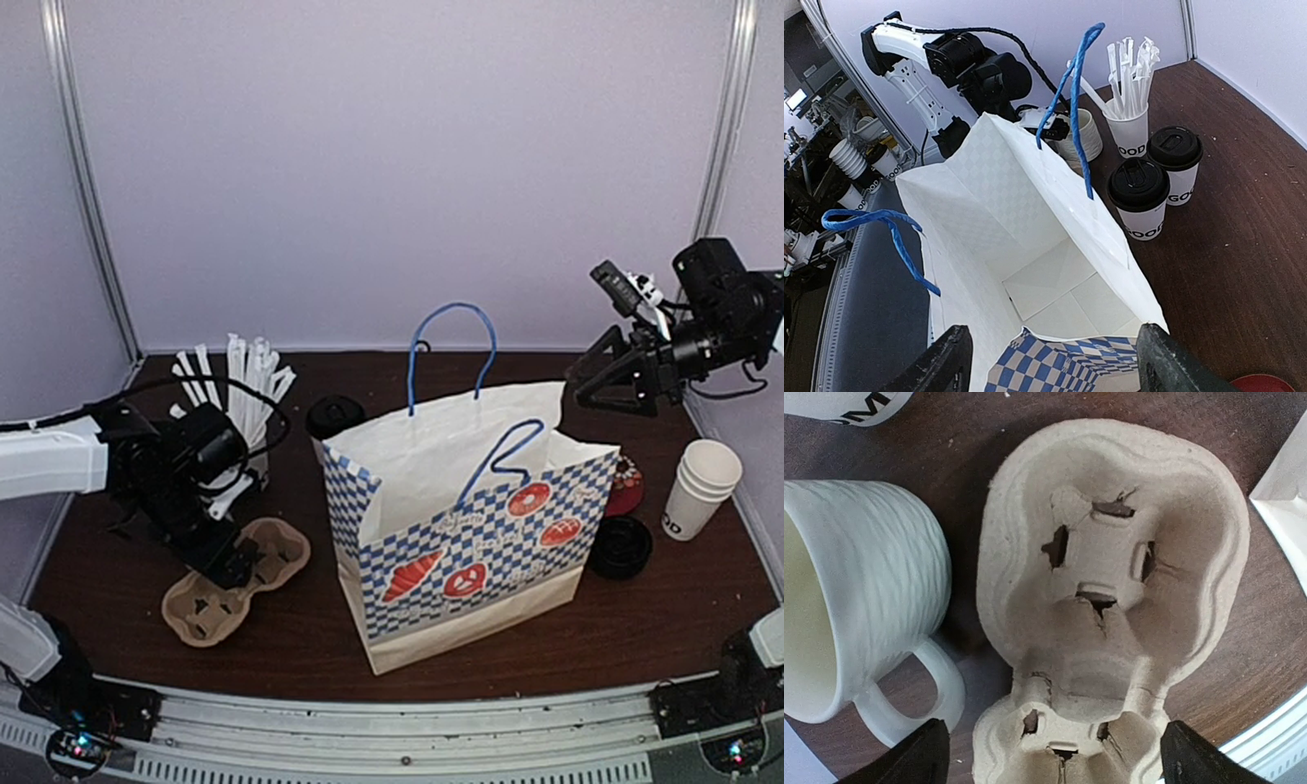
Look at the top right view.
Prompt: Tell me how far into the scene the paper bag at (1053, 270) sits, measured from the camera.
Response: Approximately 45.3 cm

